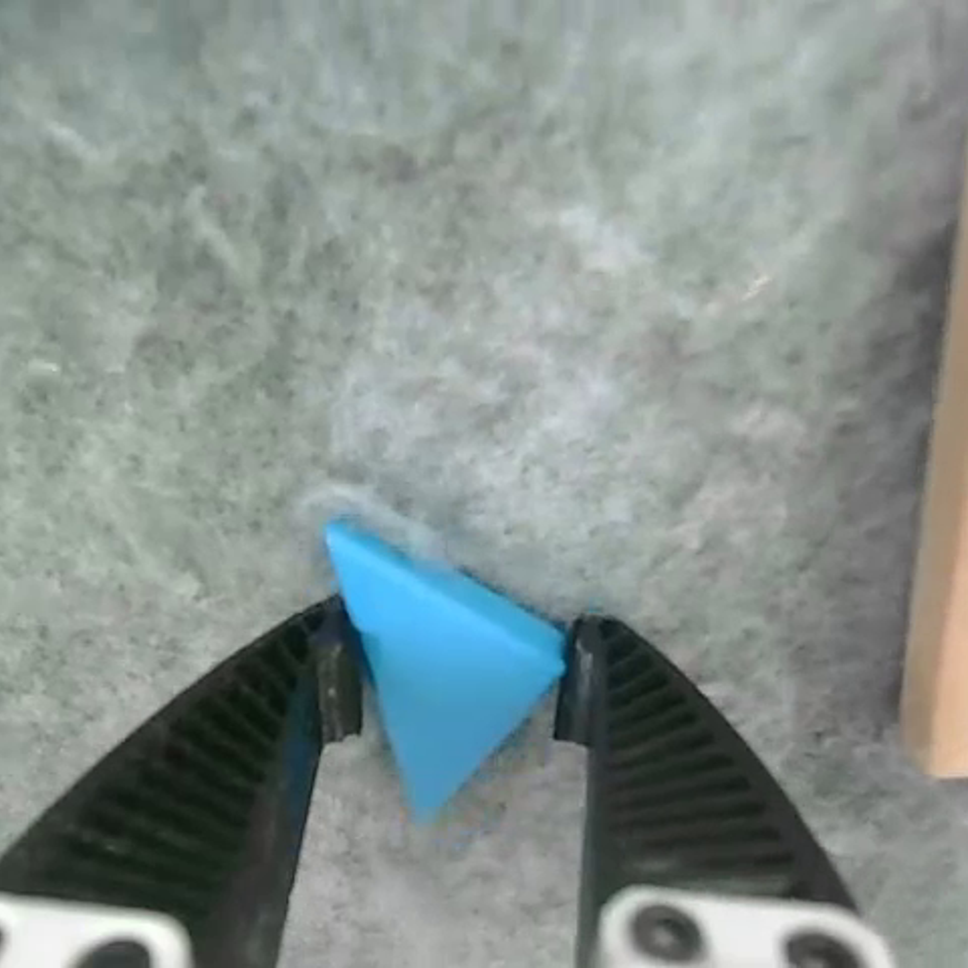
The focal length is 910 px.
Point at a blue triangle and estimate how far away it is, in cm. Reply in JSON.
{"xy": [444, 640], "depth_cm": 11.2}
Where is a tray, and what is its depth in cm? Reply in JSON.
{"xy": [962, 406], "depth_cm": 9.6}
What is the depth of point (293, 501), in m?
0.111
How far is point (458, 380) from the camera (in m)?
0.103
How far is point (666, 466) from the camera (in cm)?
10.7
